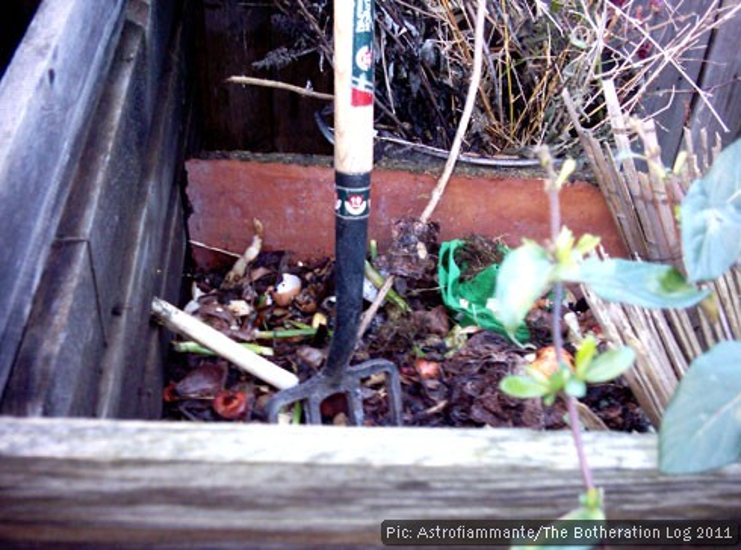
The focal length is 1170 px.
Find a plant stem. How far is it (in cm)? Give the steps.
Position in the image: (557, 316)
Edges: (545, 147), (587, 488)
Apparent span = √((587 − 545)² + (488 − 147)²) = 344 px
Real span ≈ 23.8 cm
Depth = focal length × real span ÷ apparent span = 1170 × 23.8 ÷ 344 = 80.9 cm
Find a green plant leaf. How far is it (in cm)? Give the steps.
Position in the image: (638, 283)
Edges: (570, 274), (706, 295)
Apparent span = √((706 − 570)² + (295 − 274)²) = 138 px
Real span ≈ 9.6 cm
Depth = focal length × real span ÷ apparent span = 1170 × 9.6 ÷ 138 = 81.4 cm
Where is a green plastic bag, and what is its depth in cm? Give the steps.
Position in the image: (471, 293)
Edges: (440, 247), (520, 342)
Apparent span = √((520 − 440)² + (342 − 247)²) = 124 px
Real span ≈ 13.6 cm
Depth = focal length × real span ÷ apparent span = 1170 × 13.6 ÷ 124 = 128.3 cm
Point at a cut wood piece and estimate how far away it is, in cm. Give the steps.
Position in the image: (221, 345)
Edges: (151, 304), (292, 386)
Apparent span = √((292 − 151)² + (386 − 304)²) = 163 px
Real span ≈ 16.4 cm
Depth = focal length × real span ÷ apparent span = 1170 × 16.4 ÷ 163 = 117.7 cm
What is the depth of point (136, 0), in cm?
117.4
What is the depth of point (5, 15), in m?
1.403
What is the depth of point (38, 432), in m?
0.803
